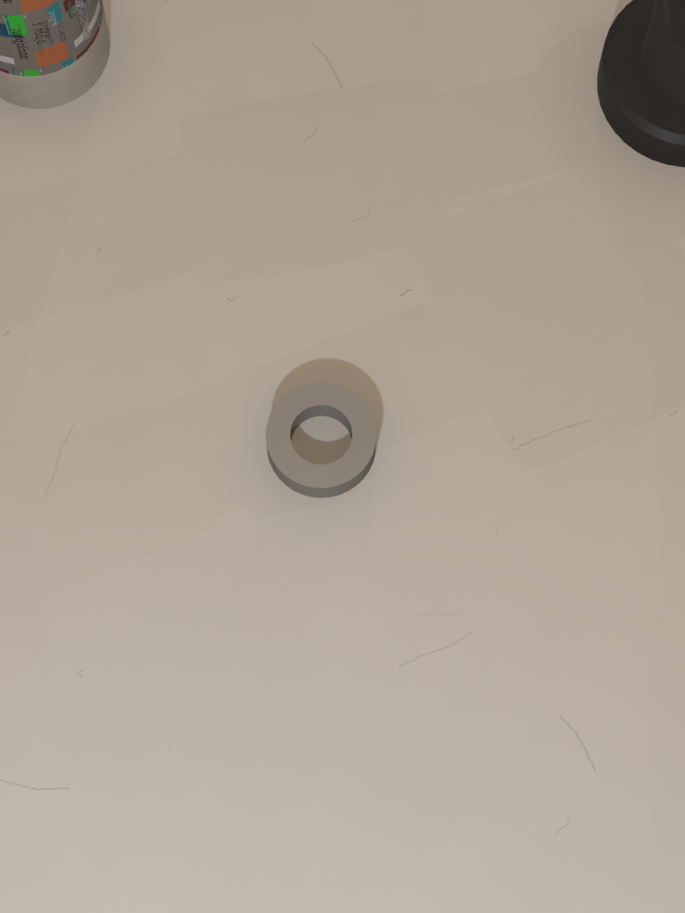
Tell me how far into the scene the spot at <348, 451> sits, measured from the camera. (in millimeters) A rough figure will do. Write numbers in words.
One thousand one hundred fifty-four millimetres.
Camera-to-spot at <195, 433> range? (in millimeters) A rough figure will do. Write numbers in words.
One thousand one hundred seventy-six millimetres.
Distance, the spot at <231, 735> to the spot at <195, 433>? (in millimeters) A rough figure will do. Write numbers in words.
One hundred sixty millimetres.
